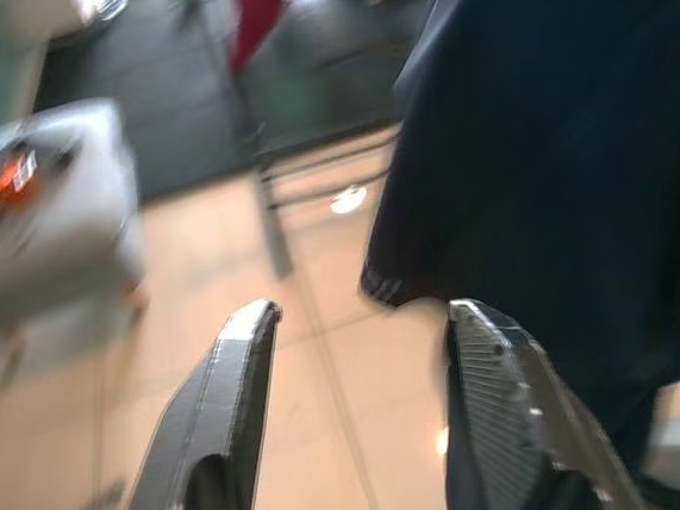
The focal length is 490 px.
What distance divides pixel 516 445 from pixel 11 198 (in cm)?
117.6

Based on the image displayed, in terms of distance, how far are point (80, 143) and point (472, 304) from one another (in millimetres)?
1168

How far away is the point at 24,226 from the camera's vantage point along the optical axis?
0.961m

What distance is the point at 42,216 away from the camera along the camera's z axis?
96.5 centimetres

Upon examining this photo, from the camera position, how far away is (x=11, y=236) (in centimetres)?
95.4

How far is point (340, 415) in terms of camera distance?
1.004 meters

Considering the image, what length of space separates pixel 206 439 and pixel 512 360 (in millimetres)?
51

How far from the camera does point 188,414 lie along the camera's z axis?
0.072 meters

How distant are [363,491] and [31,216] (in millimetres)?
856

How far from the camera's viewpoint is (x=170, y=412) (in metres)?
0.074

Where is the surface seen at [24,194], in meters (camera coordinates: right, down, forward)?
(-0.661, -0.126, 1.001)

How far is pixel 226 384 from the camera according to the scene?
0.077 m

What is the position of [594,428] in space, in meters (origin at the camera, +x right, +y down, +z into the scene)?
(0.038, 0.026, 0.072)

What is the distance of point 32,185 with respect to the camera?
101.6 cm

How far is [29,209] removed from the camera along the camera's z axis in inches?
38.58

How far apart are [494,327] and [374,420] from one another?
0.958m

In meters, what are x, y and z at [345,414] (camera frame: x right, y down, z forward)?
(0.012, 0.328, 1.004)
